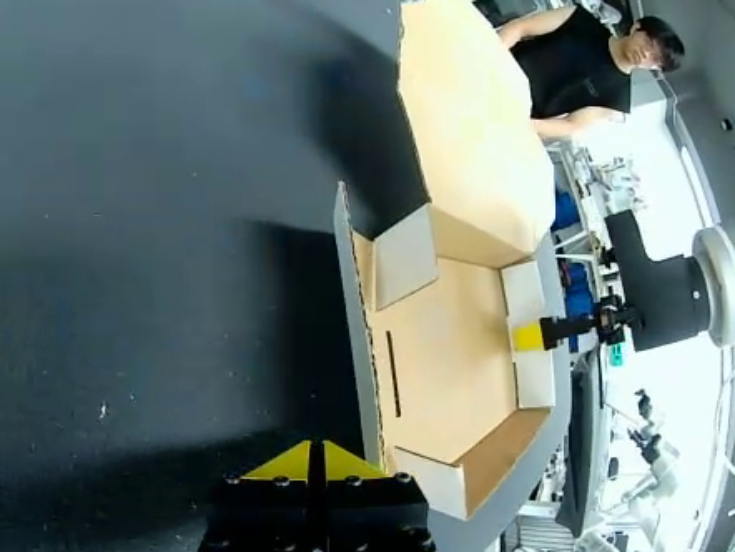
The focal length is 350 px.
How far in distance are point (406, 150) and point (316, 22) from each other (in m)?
0.119

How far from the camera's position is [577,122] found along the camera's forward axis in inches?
41.76

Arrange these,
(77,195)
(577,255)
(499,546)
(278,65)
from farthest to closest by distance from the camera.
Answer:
(577,255)
(499,546)
(278,65)
(77,195)

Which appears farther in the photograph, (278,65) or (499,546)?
(499,546)

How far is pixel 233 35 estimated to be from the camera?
14.5 cm

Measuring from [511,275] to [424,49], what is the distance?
21.9 cm

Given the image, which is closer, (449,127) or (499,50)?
(449,127)

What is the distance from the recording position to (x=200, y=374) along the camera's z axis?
0.321 ft

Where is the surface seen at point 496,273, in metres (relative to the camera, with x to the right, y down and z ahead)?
(0.120, -0.004, 0.311)

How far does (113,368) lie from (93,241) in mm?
39

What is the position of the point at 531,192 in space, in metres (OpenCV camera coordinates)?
(0.145, -0.076, 0.279)

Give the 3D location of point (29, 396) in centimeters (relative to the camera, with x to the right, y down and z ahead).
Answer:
(-8.8, 2.9, 5.5)

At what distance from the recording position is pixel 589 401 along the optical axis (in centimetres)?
99.2

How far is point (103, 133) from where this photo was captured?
88 mm

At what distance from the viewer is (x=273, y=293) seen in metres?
0.128

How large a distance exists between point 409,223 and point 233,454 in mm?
124

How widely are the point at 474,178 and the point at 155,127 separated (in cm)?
16.8

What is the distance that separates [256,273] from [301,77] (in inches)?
4.90

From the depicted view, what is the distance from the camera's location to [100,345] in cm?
7.6

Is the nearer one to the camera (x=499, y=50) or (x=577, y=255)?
(x=499, y=50)

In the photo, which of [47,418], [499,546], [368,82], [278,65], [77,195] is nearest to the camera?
[47,418]

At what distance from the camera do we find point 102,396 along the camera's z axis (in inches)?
2.85

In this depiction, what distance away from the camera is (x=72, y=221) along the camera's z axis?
7.6 cm
